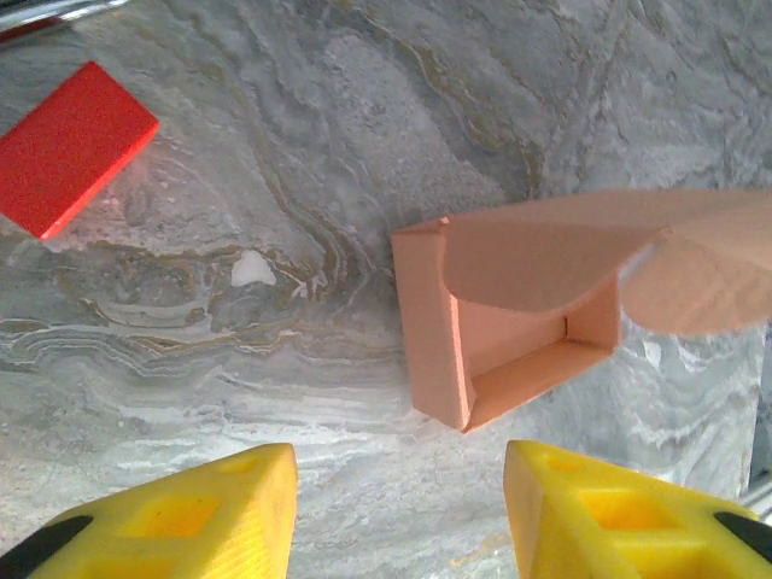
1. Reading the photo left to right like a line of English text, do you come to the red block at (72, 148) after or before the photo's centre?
before
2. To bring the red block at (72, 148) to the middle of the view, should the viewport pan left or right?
left
